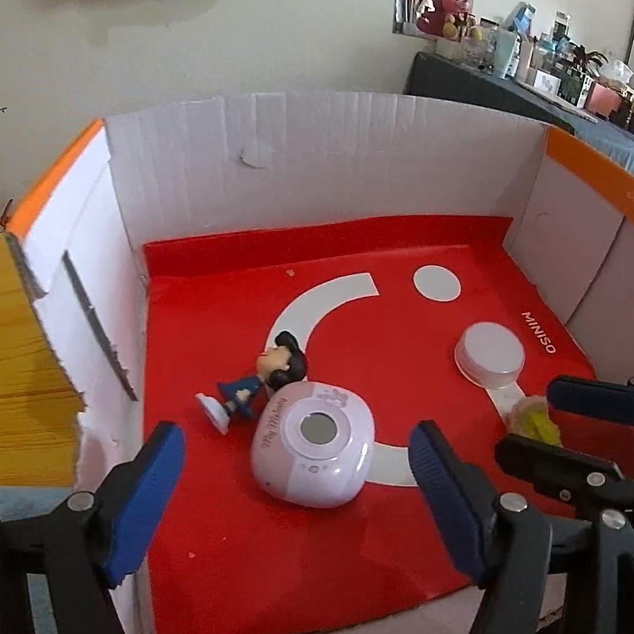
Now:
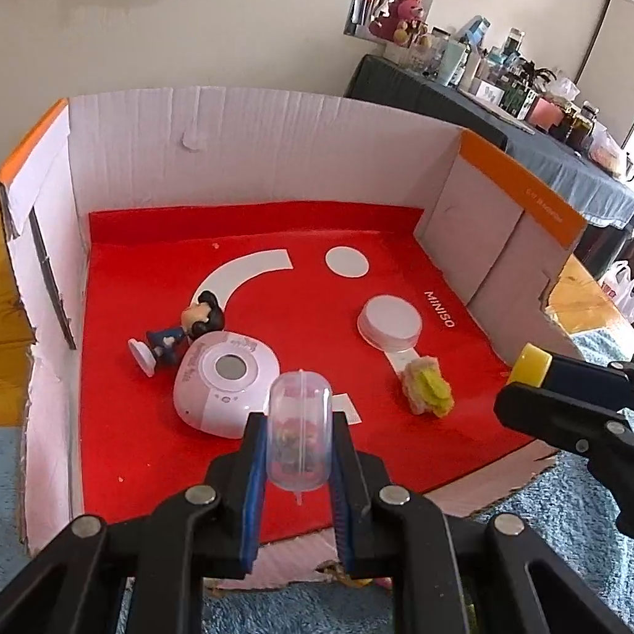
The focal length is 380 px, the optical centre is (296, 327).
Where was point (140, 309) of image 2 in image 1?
[209, 352]
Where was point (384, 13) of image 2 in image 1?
[429, 8]
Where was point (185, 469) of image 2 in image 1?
[267, 542]
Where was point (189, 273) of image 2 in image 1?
[262, 306]
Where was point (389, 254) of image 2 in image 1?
[481, 271]
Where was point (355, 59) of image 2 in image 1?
[408, 58]
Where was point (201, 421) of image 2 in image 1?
[285, 492]
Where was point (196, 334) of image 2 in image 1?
[276, 385]
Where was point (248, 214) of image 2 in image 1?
[324, 235]
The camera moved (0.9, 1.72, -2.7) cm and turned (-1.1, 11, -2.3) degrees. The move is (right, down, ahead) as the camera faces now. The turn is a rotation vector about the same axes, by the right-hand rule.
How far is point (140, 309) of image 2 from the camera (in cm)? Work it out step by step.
In image 1: (209, 352)
Lens distortion: too large to triangulate
Estimated depth ≈ 20.6 cm
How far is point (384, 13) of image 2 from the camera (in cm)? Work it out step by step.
In image 1: (429, 8)
Lens distortion: too large to triangulate
Estimated depth ≈ 92.1 cm
